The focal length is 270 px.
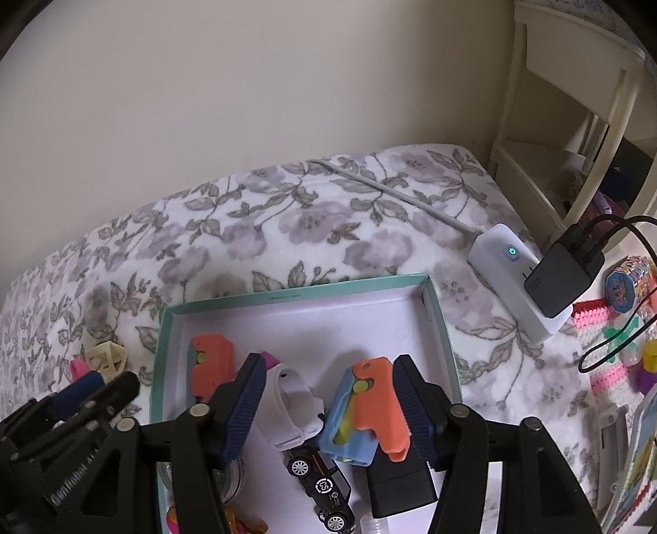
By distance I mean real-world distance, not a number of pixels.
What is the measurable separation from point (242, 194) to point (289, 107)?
0.138 m

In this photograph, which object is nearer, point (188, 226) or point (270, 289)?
point (270, 289)

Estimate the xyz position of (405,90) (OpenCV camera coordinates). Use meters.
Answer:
(0.110, -0.256, 0.312)

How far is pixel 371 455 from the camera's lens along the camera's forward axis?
0.123m

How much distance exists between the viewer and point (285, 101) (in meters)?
0.309

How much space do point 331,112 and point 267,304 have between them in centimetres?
27.9

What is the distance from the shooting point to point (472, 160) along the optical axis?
33.5 cm

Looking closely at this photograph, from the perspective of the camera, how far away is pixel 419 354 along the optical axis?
19.3 cm

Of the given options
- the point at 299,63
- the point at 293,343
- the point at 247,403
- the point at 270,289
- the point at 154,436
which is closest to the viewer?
the point at 154,436

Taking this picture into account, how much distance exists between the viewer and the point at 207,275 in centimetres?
26.1

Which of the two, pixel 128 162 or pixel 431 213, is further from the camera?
pixel 128 162

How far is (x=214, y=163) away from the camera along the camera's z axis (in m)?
0.355

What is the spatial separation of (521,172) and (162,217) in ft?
1.766

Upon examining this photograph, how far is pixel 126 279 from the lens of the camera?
274mm

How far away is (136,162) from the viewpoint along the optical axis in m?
0.320

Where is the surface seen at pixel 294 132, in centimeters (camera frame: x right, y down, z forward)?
(-4.8, -19.3, 34.5)

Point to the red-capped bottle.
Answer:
(376, 531)

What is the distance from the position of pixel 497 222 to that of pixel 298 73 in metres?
0.310
